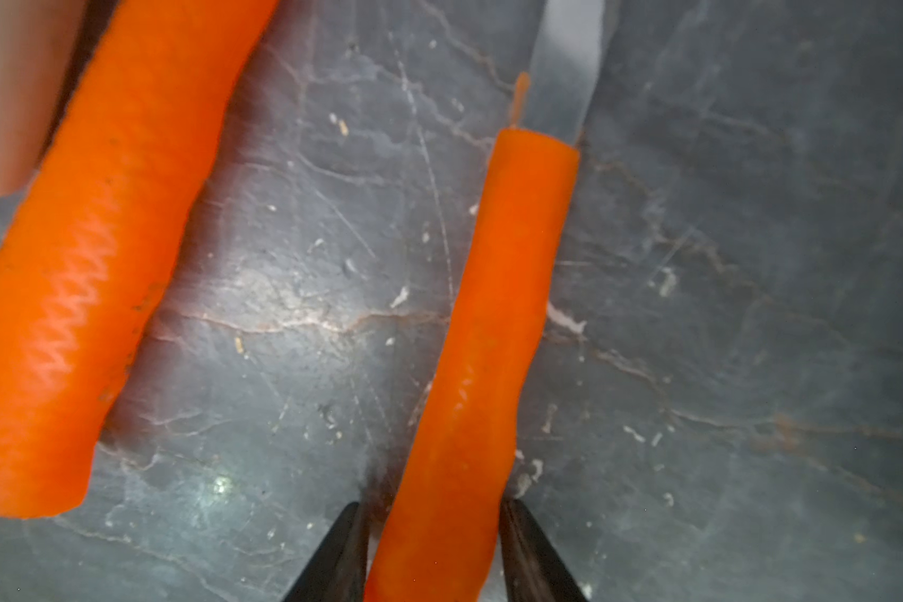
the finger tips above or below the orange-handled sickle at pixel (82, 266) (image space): below
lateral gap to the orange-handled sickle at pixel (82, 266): 6.5cm to the left
